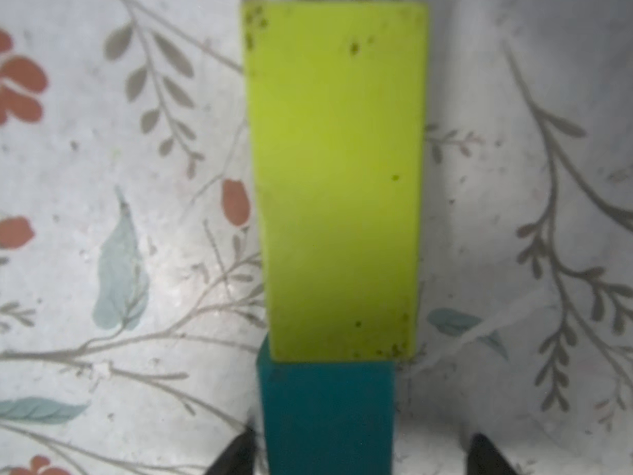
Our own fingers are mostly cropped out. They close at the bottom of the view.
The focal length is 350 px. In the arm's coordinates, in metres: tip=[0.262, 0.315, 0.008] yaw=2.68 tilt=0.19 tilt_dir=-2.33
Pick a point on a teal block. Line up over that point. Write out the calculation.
Teal block: at (328, 462)
Spot straight below the gripper: (365, 453)
Offset right in the image ≈ -0.009 m
Offset up in the image ≈ 0.011 m, after correcting for the viewing angle (in raw pixels, the point is below the landing spot)
Image right, in the arm's axes = (cos(yaw), sin(yaw)) = (cos(2.68), sin(2.68)) = (-0.895, 0.445)
Image up, in the arm's axes = (-sin(yaw), cos(yaw)) = (-0.445, -0.895)
Move = offset right × image right + offset up × image up = -0.009 × (-0.895, 0.445) + 0.011 × (-0.445, -0.895) = (0.003, -0.014) m
Target = tip + move = (0.262, 0.315) + (0.003, -0.014) = (0.265, 0.301) m
Distance to move = √(0.003² + (-0.014)²) = 0.014 m
Lined up already (within 0.02 m)? 0.014 < 0.02, so yes
